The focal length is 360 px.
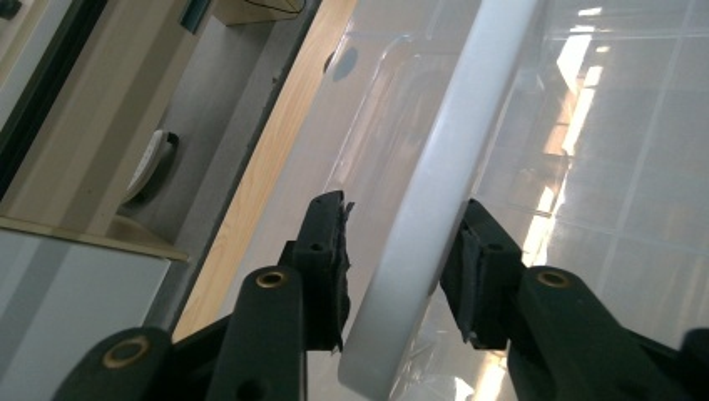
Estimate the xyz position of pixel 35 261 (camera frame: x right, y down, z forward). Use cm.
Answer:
(-94.3, 18.6, 106.5)

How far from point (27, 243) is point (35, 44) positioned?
55.7cm

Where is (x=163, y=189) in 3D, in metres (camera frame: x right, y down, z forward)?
(-0.910, -0.045, 1.719)

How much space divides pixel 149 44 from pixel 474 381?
1375mm

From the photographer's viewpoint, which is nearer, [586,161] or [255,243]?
[586,161]

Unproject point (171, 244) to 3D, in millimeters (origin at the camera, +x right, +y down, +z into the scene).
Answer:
(-780, 196, 1542)

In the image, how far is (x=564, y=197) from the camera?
26.6 centimetres

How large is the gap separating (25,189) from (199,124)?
0.79m

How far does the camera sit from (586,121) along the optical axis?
274 millimetres

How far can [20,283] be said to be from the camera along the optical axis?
1.05m

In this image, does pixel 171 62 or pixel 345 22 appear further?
pixel 171 62

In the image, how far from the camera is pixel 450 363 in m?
0.27

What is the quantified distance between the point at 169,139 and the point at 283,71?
0.72m

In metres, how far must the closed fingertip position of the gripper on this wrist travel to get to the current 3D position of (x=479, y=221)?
0.03

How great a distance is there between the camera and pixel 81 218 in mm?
1153

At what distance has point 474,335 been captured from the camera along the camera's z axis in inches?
3.14

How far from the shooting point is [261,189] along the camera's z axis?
45.0 cm

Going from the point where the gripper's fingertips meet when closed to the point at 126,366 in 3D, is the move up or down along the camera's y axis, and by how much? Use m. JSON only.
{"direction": "down", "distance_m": 0.018}

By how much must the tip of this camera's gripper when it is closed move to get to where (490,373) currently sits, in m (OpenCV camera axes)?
(0.086, 0.117, 0.142)

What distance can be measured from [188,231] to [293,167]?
126.0cm

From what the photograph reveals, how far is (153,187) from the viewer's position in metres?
1.77

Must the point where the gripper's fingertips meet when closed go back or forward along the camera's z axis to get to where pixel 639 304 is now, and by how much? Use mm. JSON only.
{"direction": "forward", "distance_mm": 113}

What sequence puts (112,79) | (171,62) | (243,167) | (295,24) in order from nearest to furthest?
(112,79), (171,62), (243,167), (295,24)

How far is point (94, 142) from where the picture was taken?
3.738 feet

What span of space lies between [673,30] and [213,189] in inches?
58.93

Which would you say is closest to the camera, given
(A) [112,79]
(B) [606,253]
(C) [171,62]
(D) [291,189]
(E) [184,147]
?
(B) [606,253]

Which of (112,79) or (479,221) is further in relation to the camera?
(112,79)
